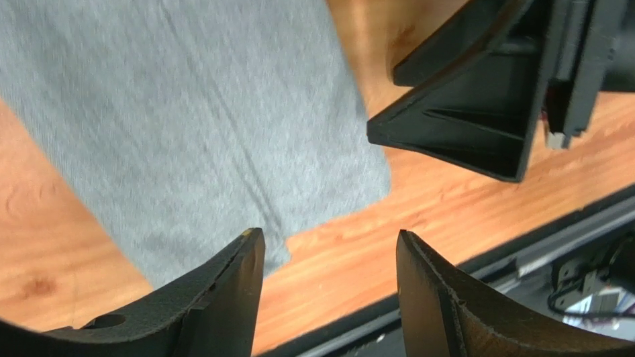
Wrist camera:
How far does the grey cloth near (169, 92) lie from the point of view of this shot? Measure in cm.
23.5

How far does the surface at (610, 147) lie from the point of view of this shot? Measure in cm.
41.5

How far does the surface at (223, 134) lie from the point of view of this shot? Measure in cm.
25.6

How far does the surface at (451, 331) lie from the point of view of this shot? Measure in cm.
8.2

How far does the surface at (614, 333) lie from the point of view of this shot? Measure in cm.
53.1

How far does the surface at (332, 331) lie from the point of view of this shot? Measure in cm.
35.0

